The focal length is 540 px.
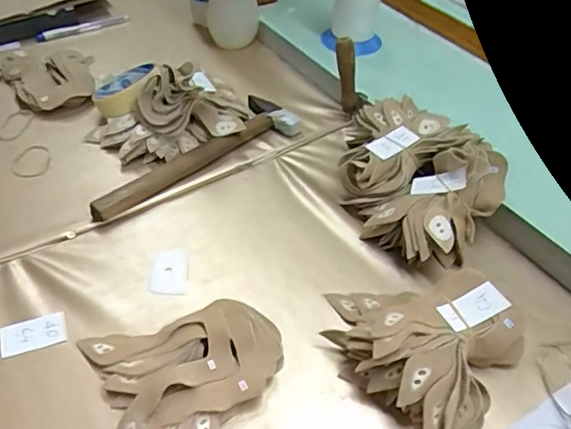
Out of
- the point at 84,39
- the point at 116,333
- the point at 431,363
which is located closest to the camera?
the point at 431,363

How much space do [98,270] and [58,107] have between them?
248mm

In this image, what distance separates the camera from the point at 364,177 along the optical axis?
529 millimetres

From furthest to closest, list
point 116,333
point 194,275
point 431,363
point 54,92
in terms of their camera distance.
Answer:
point 54,92, point 194,275, point 116,333, point 431,363

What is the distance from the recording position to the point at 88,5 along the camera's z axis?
0.782 m

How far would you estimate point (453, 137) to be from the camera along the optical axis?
53.2 centimetres

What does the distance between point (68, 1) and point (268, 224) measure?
1.521 ft

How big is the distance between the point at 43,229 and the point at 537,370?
0.456 m

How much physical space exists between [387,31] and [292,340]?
0.454 meters

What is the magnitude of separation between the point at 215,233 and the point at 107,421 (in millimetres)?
197

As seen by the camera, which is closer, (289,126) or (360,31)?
(289,126)

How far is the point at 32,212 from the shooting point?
20.99 inches

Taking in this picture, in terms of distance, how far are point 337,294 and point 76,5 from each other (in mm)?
573

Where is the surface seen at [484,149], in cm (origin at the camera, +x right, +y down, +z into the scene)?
(18.9, -6.2, 51.4)

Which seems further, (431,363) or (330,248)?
(330,248)

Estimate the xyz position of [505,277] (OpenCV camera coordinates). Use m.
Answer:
(0.199, 0.057, 0.488)

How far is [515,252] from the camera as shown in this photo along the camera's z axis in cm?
51.1

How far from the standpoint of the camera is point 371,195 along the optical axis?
21.25 inches

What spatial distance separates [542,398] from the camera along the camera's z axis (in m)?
0.420

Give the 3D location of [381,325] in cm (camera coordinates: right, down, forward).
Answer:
(7.1, 8.2, 40.1)

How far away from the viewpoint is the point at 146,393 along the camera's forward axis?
39.8 centimetres

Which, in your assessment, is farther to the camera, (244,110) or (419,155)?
(244,110)

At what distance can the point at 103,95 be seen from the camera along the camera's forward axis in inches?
24.92
